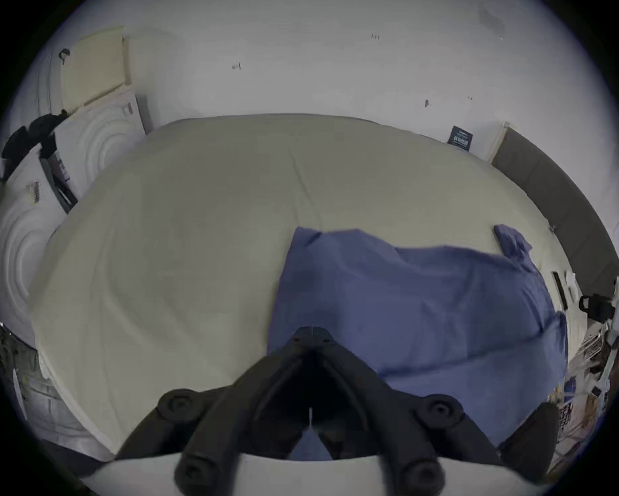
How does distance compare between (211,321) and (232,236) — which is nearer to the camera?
(211,321)

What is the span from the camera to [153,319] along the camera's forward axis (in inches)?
6.69

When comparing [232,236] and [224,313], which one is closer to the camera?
[224,313]

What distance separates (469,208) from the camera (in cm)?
35.9

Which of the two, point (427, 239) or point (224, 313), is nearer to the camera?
point (224, 313)

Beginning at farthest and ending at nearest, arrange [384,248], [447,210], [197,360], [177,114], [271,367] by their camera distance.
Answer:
1. [177,114]
2. [447,210]
3. [384,248]
4. [197,360]
5. [271,367]

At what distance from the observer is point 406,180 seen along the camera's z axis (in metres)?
0.39

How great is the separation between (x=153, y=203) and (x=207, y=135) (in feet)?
1.29

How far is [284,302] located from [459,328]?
225 millimetres

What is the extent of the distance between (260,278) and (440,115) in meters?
1.19

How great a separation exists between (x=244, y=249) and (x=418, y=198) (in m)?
0.35

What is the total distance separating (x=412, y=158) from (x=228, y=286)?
0.61 metres

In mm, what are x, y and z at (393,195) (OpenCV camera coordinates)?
(167, -105, 343)

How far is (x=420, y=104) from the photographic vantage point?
68.3cm

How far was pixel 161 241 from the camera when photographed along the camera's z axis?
0.24 metres

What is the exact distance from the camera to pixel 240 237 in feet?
0.83

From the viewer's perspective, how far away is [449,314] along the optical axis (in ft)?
0.63

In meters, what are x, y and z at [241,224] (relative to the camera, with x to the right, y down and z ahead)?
(-0.099, -0.034, 0.266)

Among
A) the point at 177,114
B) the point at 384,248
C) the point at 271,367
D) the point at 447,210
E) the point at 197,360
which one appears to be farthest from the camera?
the point at 177,114

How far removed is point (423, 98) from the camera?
0.66 metres

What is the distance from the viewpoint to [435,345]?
0.17 m

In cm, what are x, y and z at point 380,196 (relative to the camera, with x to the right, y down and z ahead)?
(13.4, -9.8, 33.4)

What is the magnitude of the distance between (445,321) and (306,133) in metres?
0.61
